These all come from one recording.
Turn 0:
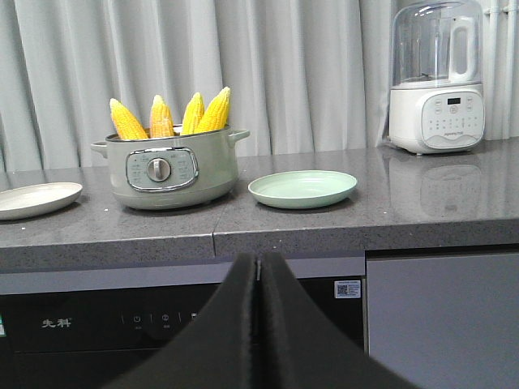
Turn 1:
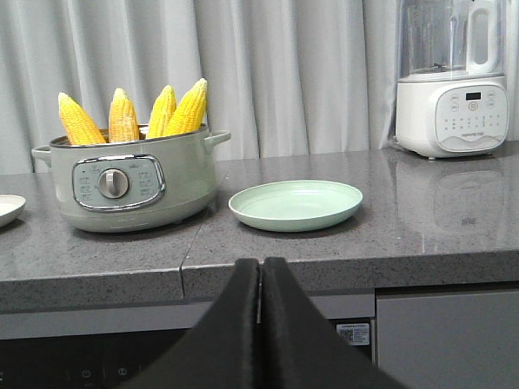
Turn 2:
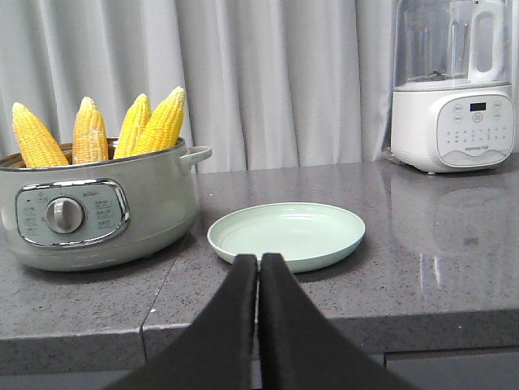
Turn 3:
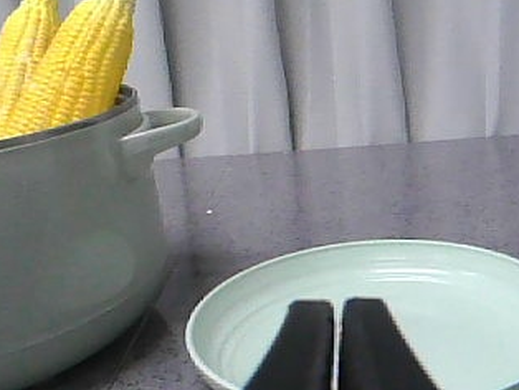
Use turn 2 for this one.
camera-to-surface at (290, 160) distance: 100 centimeters
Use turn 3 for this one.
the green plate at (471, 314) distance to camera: 45 centimeters
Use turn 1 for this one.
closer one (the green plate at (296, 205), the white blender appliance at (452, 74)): The green plate
